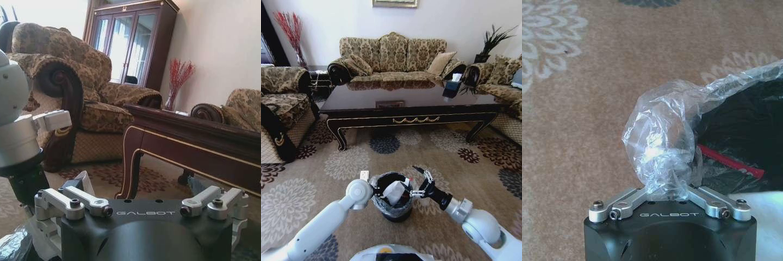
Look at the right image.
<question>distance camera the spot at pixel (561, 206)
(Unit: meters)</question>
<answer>0.399</answer>
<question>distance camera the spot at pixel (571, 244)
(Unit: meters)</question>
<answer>0.380</answer>
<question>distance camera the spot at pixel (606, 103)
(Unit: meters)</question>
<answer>0.495</answer>
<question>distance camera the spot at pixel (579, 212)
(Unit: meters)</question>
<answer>0.401</answer>
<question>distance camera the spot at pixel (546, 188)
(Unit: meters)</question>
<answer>0.405</answer>
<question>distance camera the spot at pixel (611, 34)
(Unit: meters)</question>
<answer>0.569</answer>
